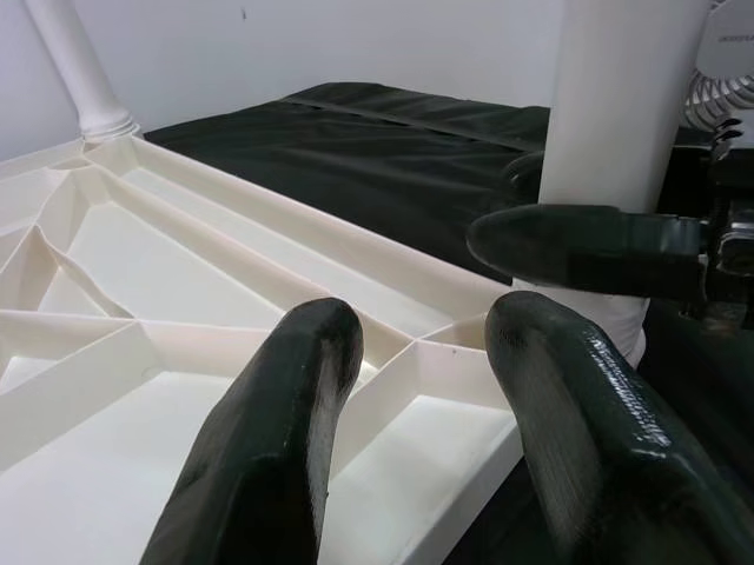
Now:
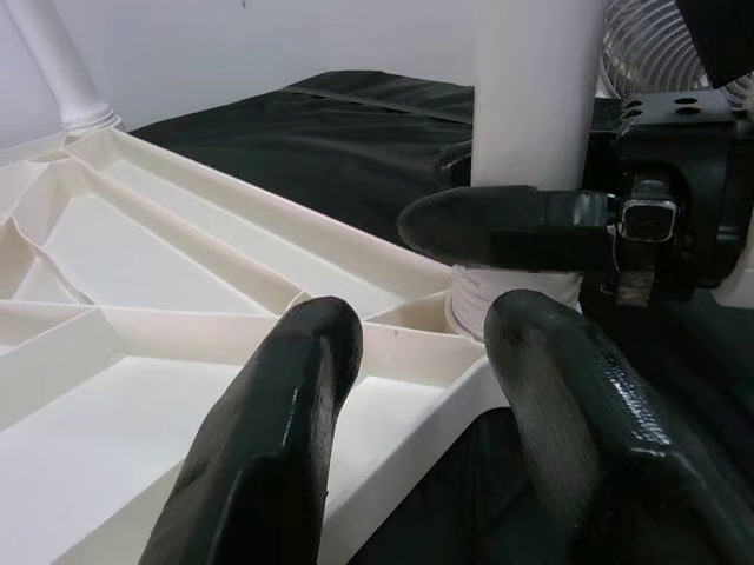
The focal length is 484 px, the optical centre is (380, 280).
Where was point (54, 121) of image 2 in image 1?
[72, 128]
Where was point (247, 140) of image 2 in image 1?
[255, 150]
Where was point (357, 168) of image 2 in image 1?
[363, 180]
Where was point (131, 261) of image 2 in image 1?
[157, 267]
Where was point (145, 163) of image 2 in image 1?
[160, 171]
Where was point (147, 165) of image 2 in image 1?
[162, 174]
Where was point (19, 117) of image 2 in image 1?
[35, 125]
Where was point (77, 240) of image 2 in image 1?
[101, 246]
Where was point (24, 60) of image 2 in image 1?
[42, 71]
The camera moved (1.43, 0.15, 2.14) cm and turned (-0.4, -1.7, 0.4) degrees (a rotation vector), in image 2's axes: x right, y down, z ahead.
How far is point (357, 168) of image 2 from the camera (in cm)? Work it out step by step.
Same point in image 1: (363, 180)
Lens distortion: small
Corrected for the turn = (363, 180) rotated by (0.4, 1.7, -0.4) degrees = (377, 177)
Parallax in x = 377 − 357 = 20 px
Pixels from centre = 377 − 380 = -3 px
Depth = (focal length × move right − pixels from centre × move ahead) ÷ parallax = (484 × 1.43 − (-3) × 2.14) ÷ 20 = (692.12 − (-6.42)) ÷ 20 = 698.54 ÷ 20 = 34.9 cm
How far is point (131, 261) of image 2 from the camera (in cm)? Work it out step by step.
Same point in image 1: (157, 267)
Lens distortion: small
Corrected for the turn = (157, 267) rotated by (0.4, 1.7, -0.4) degrees = (174, 265)
Parallax in x = 174 − 131 = 43 px
Pixels from centre = 174 − 380 = -206 px
Depth = (focal length × move right − pixels from centre × move ahead) ÷ parallax = (484 × 1.43 − (-206) × 2.14) ÷ 43 = (692.12 − (-440.84)) ÷ 43 = 1132.96 ÷ 43 = 26.3 cm
